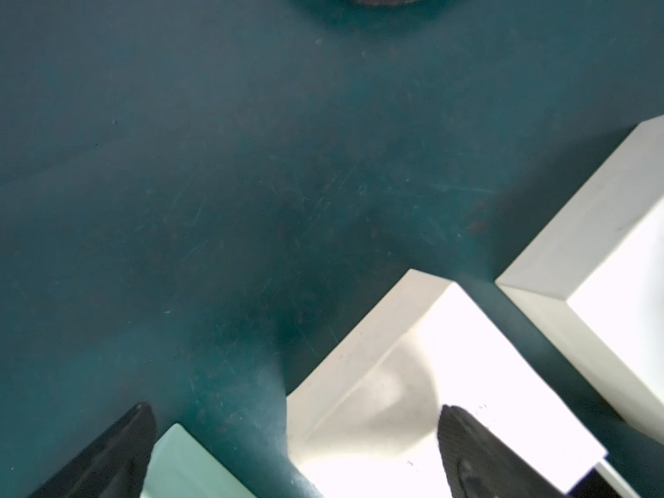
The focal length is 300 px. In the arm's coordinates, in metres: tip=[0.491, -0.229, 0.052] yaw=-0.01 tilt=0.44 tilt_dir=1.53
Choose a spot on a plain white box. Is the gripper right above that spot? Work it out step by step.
Plain white box: at (616, 280)
Where the gripper would land: (299, 399)
Error right in the picture ≈ 0.103 m
Error up in the picture ≈ 0.044 m
Picture right, in the arm's axes = (cos(yaw), sin(yaw)) = (cos(-0.01), sin(-0.01)) = (1.000, -0.010)
Picture up, in the arm's axes = (-sin(yaw), cos(yaw)) = (0.010, 1.000)
Move = error right × picture right + error up × picture up = 0.103 × (1.000, -0.010) + 0.044 × (0.010, 1.000) = (0.103, 0.043) m
Target = tip + move = (0.491, -0.229) + (0.103, 0.043) = (0.594, -0.186) m
Distance to move = √(0.103² + 0.043²) = 0.112 m
Lined up (within 0.02 m)? 0.112 ≥ 0.02, so no
